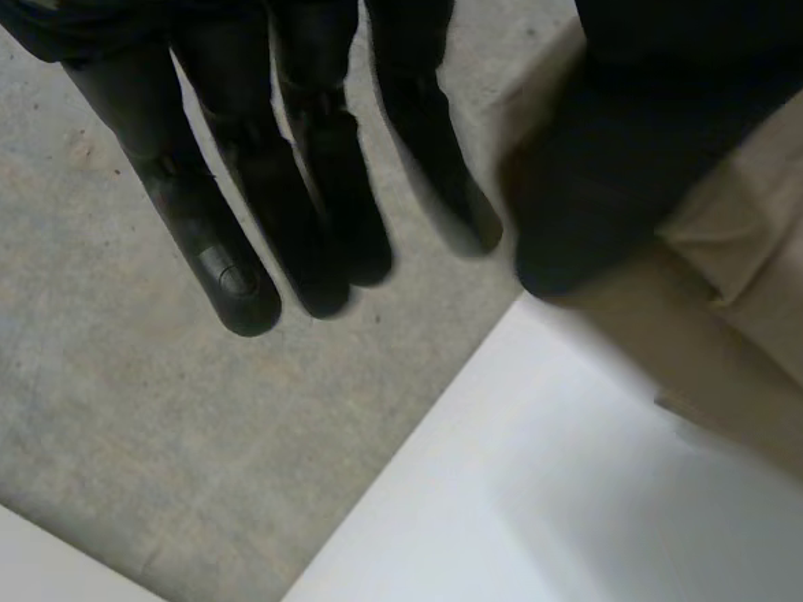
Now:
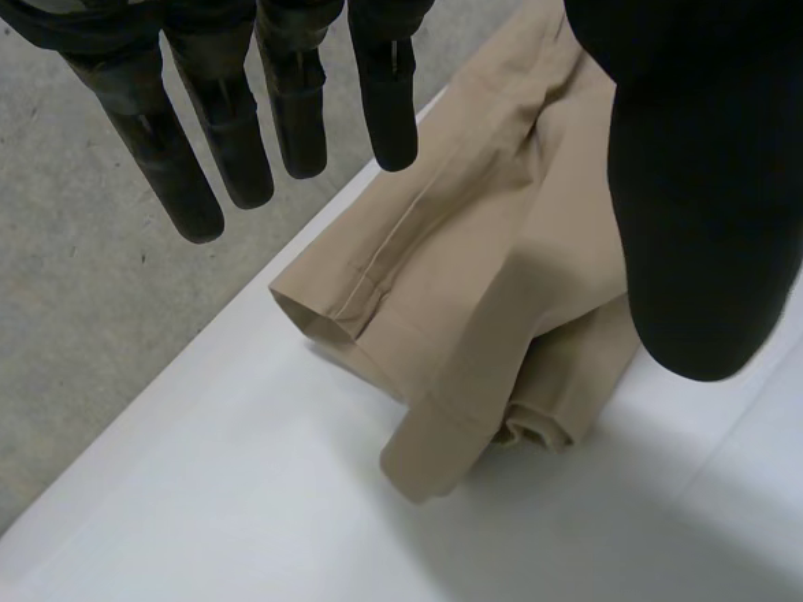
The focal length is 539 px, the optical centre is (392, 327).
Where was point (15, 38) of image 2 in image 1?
hidden
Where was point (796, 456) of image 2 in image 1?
out of view
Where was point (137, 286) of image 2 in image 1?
[374, 350]
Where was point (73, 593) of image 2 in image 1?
out of view
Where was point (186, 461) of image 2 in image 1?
[455, 556]
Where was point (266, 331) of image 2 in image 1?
[525, 390]
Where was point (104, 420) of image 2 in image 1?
[354, 495]
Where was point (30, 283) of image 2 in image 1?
[276, 358]
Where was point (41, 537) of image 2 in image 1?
out of view
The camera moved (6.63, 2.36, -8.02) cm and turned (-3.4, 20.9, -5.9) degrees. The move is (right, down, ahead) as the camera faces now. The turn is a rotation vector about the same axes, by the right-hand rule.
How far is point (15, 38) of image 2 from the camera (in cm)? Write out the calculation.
Match in image 1: hidden, so can't triangulate
Depth by eye: about 48.6 cm
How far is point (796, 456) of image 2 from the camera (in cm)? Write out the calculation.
Match in image 1: out of view, so can't triangulate
Depth by eye: about 22.6 cm
